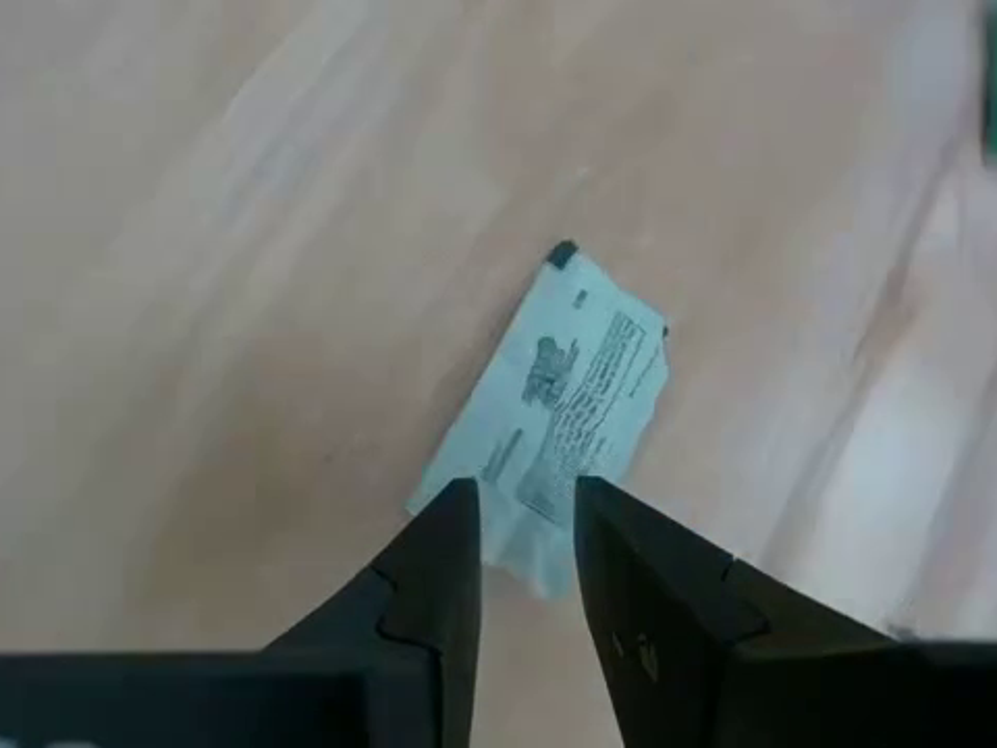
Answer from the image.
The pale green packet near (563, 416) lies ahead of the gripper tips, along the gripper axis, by 19 mm.
